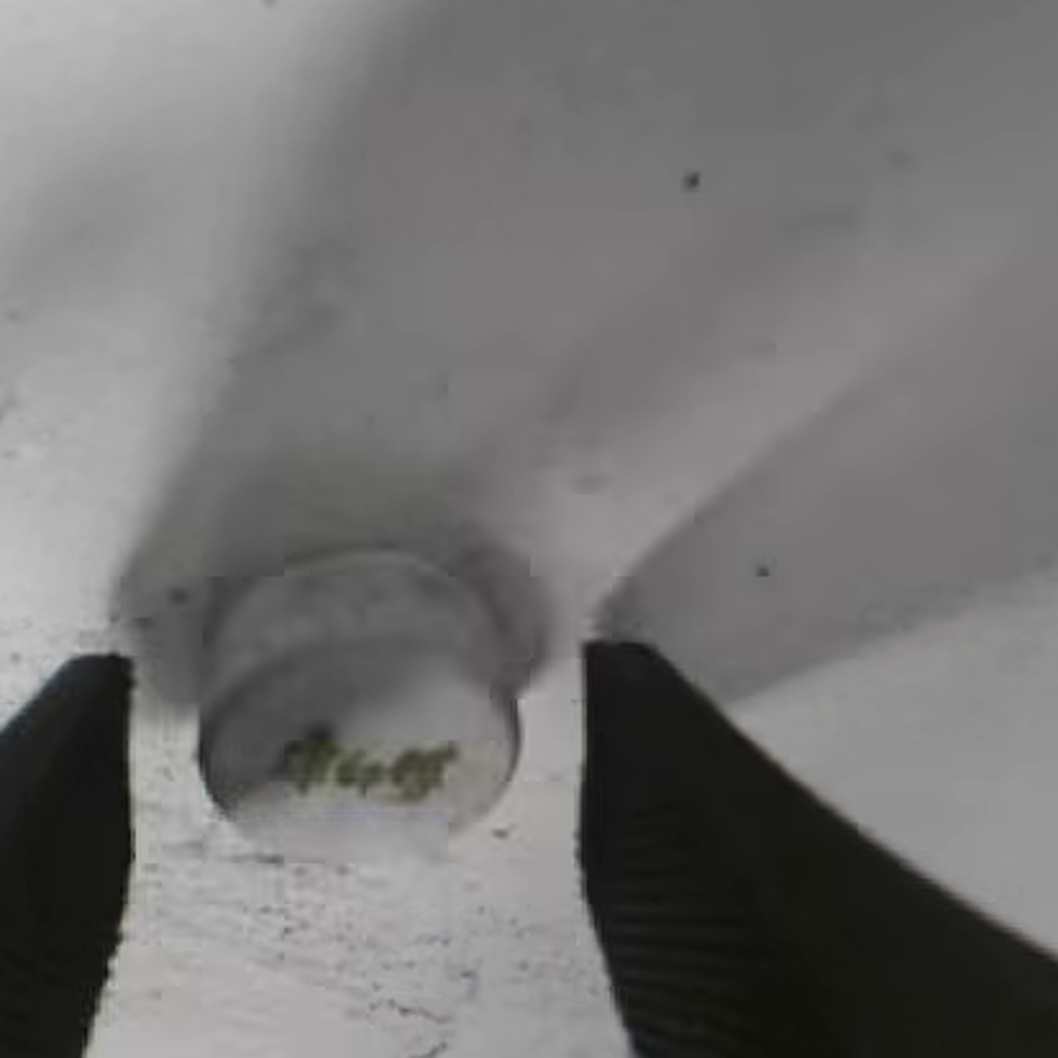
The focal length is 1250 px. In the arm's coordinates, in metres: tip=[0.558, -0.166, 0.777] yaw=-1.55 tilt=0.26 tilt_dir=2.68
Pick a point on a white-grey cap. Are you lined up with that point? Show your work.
White-grey cap: pixel (359, 736)
Going straight down, the gripper lands at: (360, 751)
Gap right in the picture ≈ 0.001 m
Gap up in the picture ≈ 0.015 m
Picture right, in the arm's axes = (cos(yaw), sin(yaw)) = (cos(-1.55), sin(-1.55)) = (0.021, -1.000)
Picture up, in the arm's axes = (-sin(yaw), cos(yaw)) = (1.000, 0.021)
Move = gap right × picture right + gap up × picture up = 0.001 × (0.021, -1.000) + 0.015 × (1.000, 0.021) = (0.015, -0.001) m
Goal = tip + move = (0.558, -0.166) + (0.015, -0.001) = (0.573, -0.167) m
Length of the move = √(0.015² + (-0.001)²) = 0.015 m
Lined up (within 0.02 m)? 0.015 < 0.02, so yes
